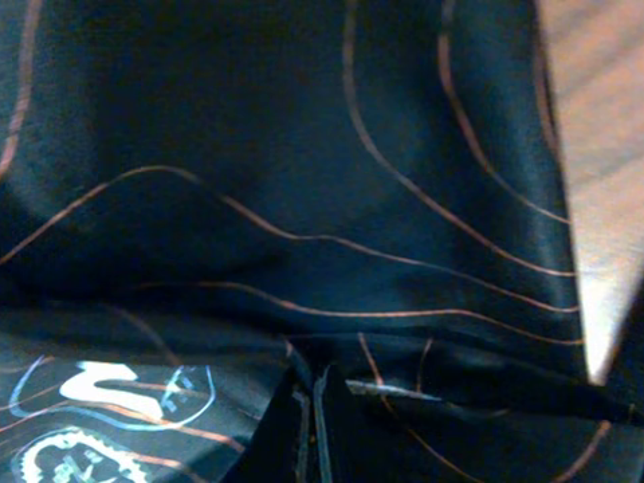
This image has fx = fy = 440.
> Estimate depth: the surface at (494, 144). No need to be exact. Tell me briefly.
Maybe 3 in.
> Is the surface at (416, 38) more than 4 in from where the picture was taken? Yes or no?
no
> distance from camera to the surface at (605, 118)? No need to be exact. Tell me briefly.
Approximately 3 in.
> Distance of the surface at (526, 333) from camera < 8 in? Yes or no?
yes
> Which is closer to where the photo was taken from, the surface at (121, 260) or the surface at (574, 126)? Answer in a sentence.
The surface at (574, 126) is nearer.
> does the surface at (101, 30) exceed 5 in in distance from the camera
Yes or no?
no
> Estimate, in the real 3D scene, the distance from the surface at (605, 118) to the surface at (121, 260). No need to be exact. Tell me briefly.
roughly 4 in
